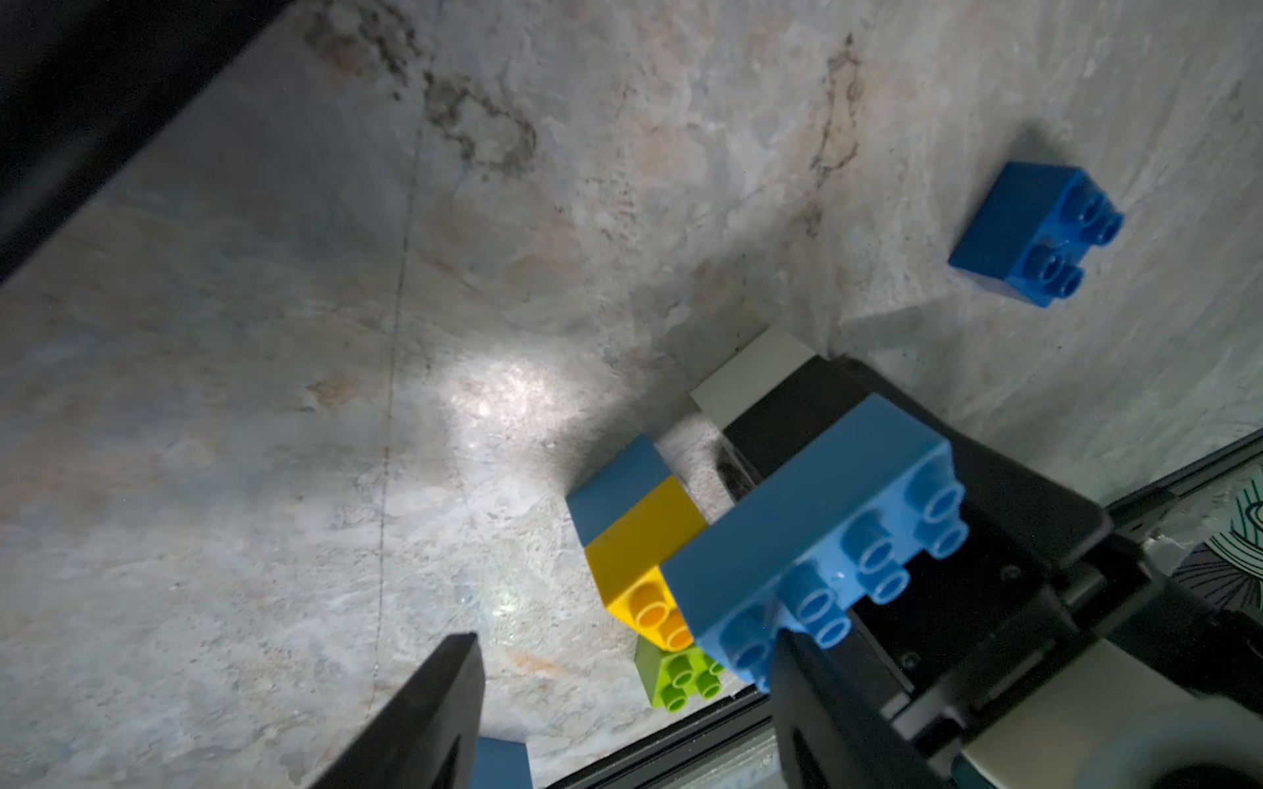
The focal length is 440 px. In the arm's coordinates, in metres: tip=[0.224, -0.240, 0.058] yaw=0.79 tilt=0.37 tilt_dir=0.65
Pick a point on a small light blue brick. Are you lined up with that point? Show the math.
Small light blue brick: at (638, 469)
Spot straight below the gripper: (594, 574)
Gap right in the image: about 0.020 m
Gap up in the image: about 0.013 m
Image right, in the arm's axes = (cos(yaw), sin(yaw)) = (cos(0.79), sin(0.79)) = (0.704, 0.710)
Image up, in the arm's axes = (-sin(yaw), cos(yaw)) = (-0.710, 0.704)
Move = gap right * image right + gap up * image up = 0.020 * (0.704, 0.710) + 0.013 * (-0.710, 0.704) = (0.005, 0.023) m
Target = tip + move = (0.224, -0.240) + (0.005, 0.023) = (0.229, -0.217) m
Distance to move = sqrt(0.005^2 + 0.023^2) = 0.024 m
Lined up (within 0.02 m)? 0.024 >= 0.02, so no
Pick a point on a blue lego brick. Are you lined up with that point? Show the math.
Blue lego brick: at (1046, 215)
Spot straight below the gripper: (594, 574)
Gap right in the image: about 0.144 m
Gap up in the image: about 0.071 m
Image right, in the arm's axes = (cos(yaw), sin(yaw)) = (cos(0.79), sin(0.79)) = (0.704, 0.710)
Image up, in the arm's axes = (-sin(yaw), cos(yaw)) = (-0.710, 0.704)
Move = gap right * image right + gap up * image up = 0.144 * (0.704, 0.710) + 0.071 * (-0.710, 0.704) = (0.051, 0.152) m
Target = tip + move = (0.224, -0.240) + (0.051, 0.152) = (0.275, -0.088) m
Distance to move = sqrt(0.051^2 + 0.152^2) = 0.160 m
Lined up (within 0.02 m)? 0.160 >= 0.02, so no
